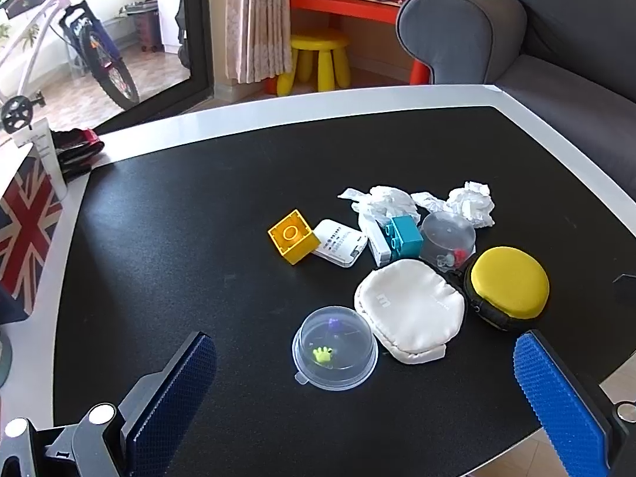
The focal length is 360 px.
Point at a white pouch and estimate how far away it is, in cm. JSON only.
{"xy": [406, 301], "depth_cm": 26.9}
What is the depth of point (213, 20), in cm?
120.1
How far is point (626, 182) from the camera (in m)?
0.605
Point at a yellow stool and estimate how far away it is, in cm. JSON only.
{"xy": [331, 41], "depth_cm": 132.0}
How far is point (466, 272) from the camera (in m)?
0.300
